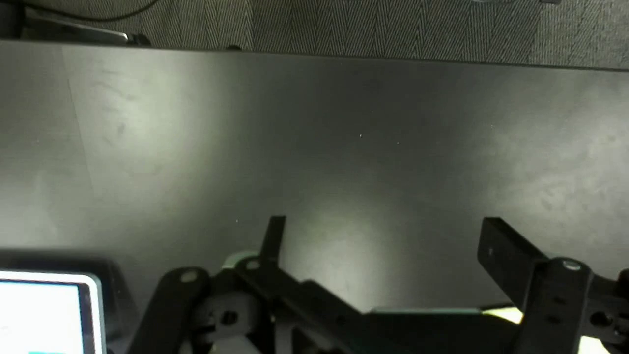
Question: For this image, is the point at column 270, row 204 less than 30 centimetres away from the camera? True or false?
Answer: False.

